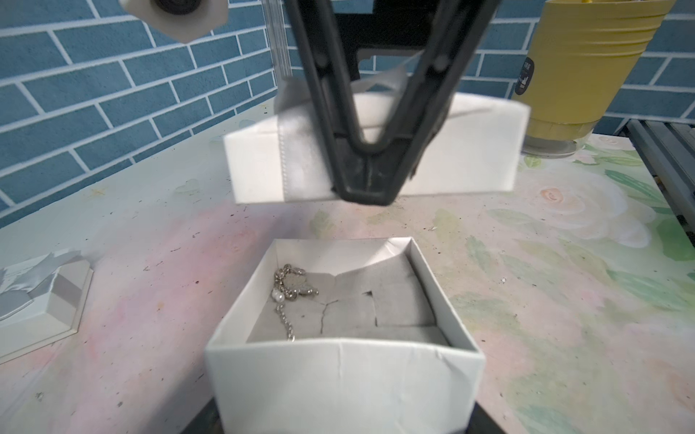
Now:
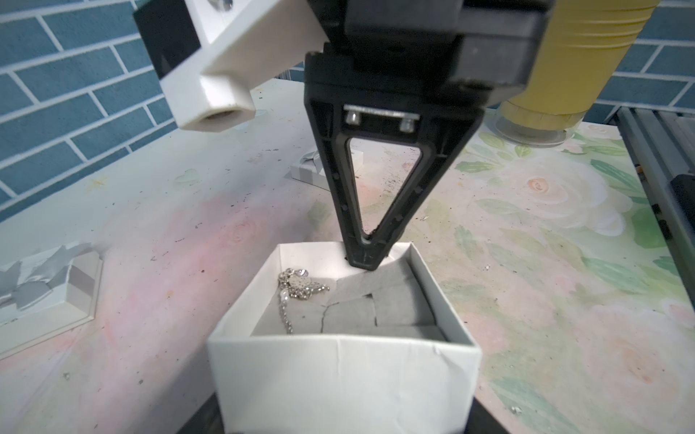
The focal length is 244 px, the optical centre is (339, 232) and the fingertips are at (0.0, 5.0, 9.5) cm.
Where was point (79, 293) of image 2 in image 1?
[63, 303]
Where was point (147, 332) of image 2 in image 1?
[132, 347]
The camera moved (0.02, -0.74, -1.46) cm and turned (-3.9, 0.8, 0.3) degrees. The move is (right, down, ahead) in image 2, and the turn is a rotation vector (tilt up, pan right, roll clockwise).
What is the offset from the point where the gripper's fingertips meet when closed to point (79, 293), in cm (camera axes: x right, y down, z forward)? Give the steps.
Match in image 1: (63, 303)
Lens distortion: small
Corrected for the turn = (63, 303) rotated by (3.9, -0.8, -0.3) degrees = (60, 288)
Parallax in x = 60 - 79 = -19 px
Pixels from centre = 60 - 339 = -279 px
Depth = (focal length · move right - pixels from centre · move ahead) / parallax = (244 · 0.02 - (-279) · (-1.46)) / (-19) = (4.88 - 407.34) / (-19) = -402.46 / (-19) = 21.2 cm
Right of the camera ≈ -22.7 cm
Down from the camera ≈ 4.9 cm
From the fingertips = (right, down, depth) - fingertips = (-22.7, 4.9, 21.2) - (0.0, 5.0, 9.5) = (-22.7, -0.1, 11.7) cm
If I closed now, would that point be between the fingertips? no
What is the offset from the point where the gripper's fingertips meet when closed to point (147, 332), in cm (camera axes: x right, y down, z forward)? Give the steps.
Match in image 1: (132, 347)
Lens distortion: small
Corrected for the turn = (132, 347) rotated by (3.9, -0.8, -0.3) degrees = (133, 330)
Parallax in x = 133 - 147 = -14 px
Pixels from centre = 133 - 339 = -206 px
Depth = (focal length · move right - pixels from centre · move ahead) / parallax = (244 · 0.02 - (-206) · (-1.46)) / (-14) = (4.88 - 300.76) / (-14) = -295.88 / (-14) = 21.1 cm
Right of the camera ≈ -16.7 cm
Down from the camera ≈ 8.0 cm
From the fingertips = (right, down, depth) - fingertips = (-16.7, 8.0, 21.1) - (0.0, 5.0, 9.5) = (-16.7, 3.0, 11.6) cm
If I closed now, would that point be between the fingertips? no
